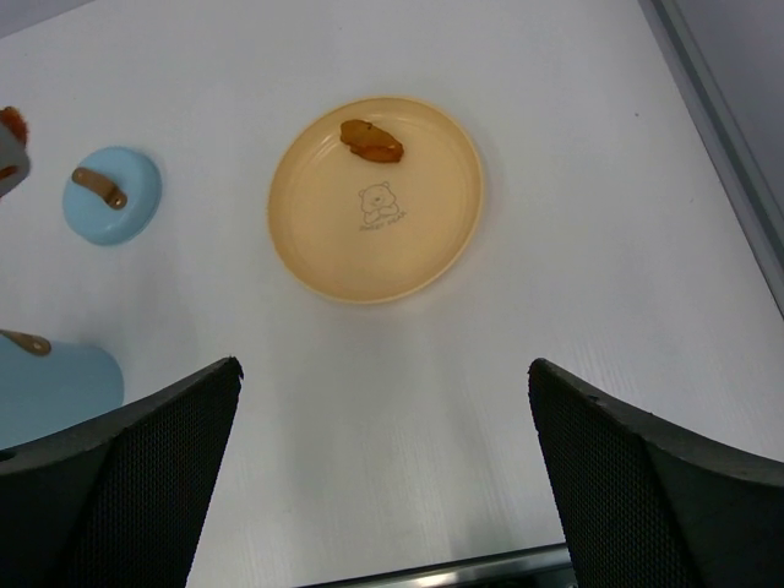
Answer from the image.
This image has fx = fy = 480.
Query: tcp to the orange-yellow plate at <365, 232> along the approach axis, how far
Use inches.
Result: Approximately 9.9in
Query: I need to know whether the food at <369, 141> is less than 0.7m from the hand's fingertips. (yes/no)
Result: Yes
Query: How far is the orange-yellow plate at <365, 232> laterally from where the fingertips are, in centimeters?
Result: Left 2.0cm
